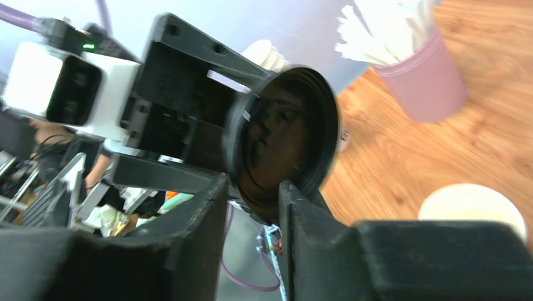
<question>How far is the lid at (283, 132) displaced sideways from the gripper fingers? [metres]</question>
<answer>0.018 metres to the right</answer>
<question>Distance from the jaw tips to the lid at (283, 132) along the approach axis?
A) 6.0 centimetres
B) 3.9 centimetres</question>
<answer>B)</answer>
